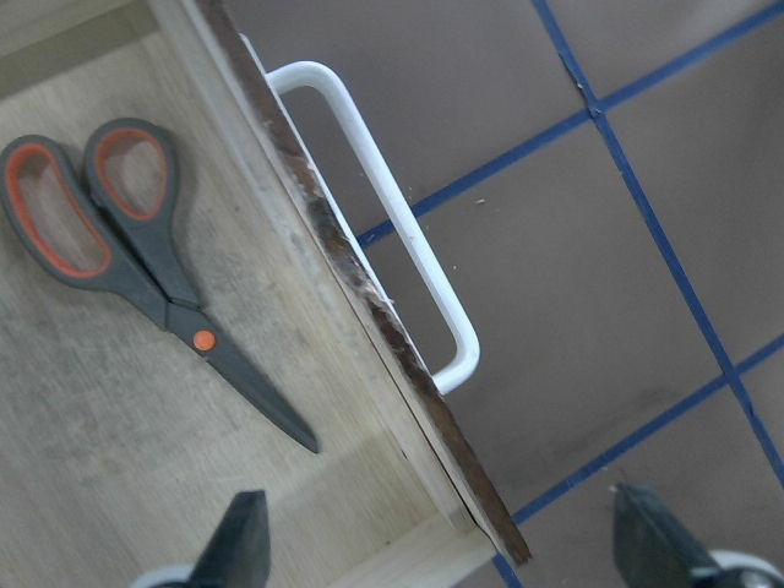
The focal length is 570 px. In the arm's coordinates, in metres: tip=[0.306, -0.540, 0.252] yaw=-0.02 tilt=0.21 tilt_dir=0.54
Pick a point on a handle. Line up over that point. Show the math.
Handle: pixel (298, 74)
Spot straight below the gripper: (374, 410)
Error right in the picture ≈ -0.036 m
Error up in the picture ≈ 0.156 m
Picture right, in the arm's axes = (cos(yaw), sin(yaw)) = (cos(-0.02), sin(-0.02)) = (1.000, -0.020)
Picture up, in the arm's axes = (-sin(yaw), cos(yaw)) = (0.020, 1.000)
Move = error right × picture right + error up × picture up = -0.036 × (1.000, -0.020) + 0.156 × (0.020, 1.000) = (-0.033, 0.157) m
Goal = tip + move = (0.306, -0.540) + (-0.033, 0.157) = (0.273, -0.383) m
Length of the move = √((-0.033)² + 0.157²) = 0.160 m
Lined up before moving (within 0.02 m)? 0.160 ≥ 0.02, so no
